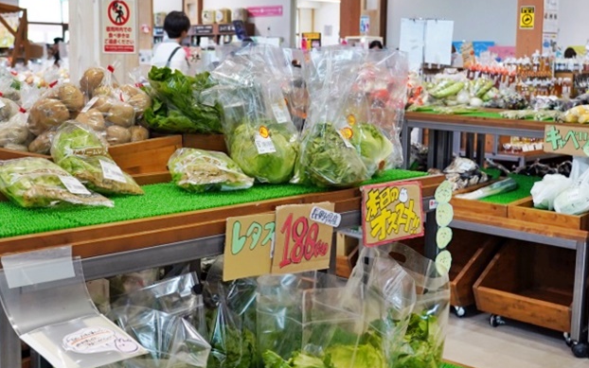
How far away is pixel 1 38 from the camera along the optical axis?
11285 mm

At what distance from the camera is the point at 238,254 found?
151 centimetres

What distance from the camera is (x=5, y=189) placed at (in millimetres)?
1439

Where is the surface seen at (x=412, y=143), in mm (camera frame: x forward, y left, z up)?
(5582, -789, 274)

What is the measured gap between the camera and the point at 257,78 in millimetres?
1878

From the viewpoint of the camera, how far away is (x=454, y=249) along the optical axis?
475cm

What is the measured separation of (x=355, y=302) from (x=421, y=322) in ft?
0.60

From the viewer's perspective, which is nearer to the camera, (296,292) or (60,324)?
(60,324)

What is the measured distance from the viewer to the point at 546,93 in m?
5.33

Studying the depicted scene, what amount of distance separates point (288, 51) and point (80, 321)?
3.46ft

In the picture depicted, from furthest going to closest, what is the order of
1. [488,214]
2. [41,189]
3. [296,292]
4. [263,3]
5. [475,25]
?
[263,3]
[475,25]
[488,214]
[296,292]
[41,189]

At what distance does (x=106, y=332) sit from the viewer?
123 cm

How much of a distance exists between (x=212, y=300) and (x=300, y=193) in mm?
326

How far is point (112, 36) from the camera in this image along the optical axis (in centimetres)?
306

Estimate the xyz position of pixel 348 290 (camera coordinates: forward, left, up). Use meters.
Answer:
(1.82, -0.12, -0.23)

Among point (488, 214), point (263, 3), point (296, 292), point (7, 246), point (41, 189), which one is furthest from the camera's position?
point (263, 3)

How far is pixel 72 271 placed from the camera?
1.24 m

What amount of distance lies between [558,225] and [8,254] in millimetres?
3290

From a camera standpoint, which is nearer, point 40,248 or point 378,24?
point 40,248

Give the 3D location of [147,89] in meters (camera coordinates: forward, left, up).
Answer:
(1.96, 0.35, 0.22)

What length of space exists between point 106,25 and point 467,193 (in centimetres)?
233

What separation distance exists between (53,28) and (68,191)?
19.6 metres

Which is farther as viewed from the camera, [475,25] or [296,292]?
[475,25]
